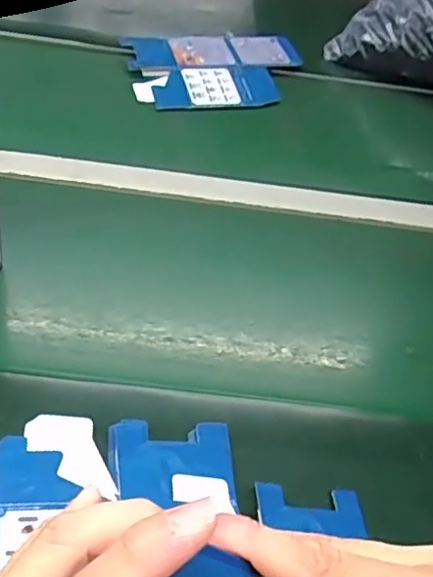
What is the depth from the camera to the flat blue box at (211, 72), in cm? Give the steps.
Edge pixels: (128, 67), (302, 63)
Actual span parallel to the image plane ≈ 22.9 cm
Span in pixels = √((302 − 128)² + (67 − 63)²) = 174 px
Focal length ≈ 590 px
Distance = focal length × actual span ÷ span in pixels = 590 × 22.9 ÷ 174 = 77.6 cm
